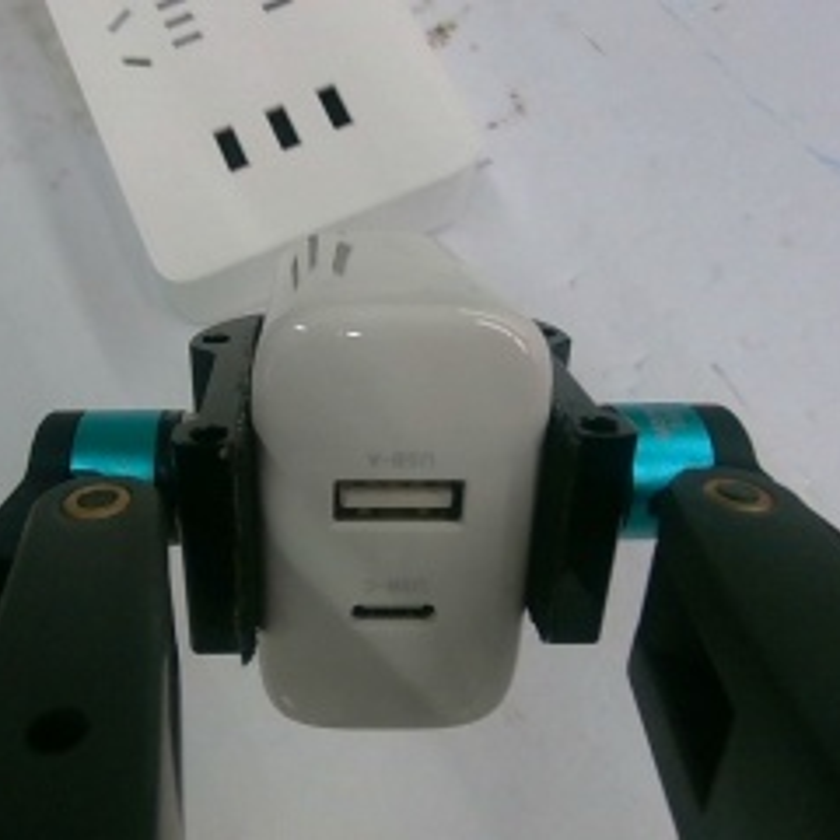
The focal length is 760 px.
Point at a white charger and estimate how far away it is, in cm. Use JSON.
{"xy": [400, 386], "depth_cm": 8.1}
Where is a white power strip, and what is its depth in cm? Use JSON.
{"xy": [281, 120], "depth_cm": 18.9}
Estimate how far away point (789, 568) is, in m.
0.064
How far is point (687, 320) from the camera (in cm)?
20.4
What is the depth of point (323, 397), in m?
0.082
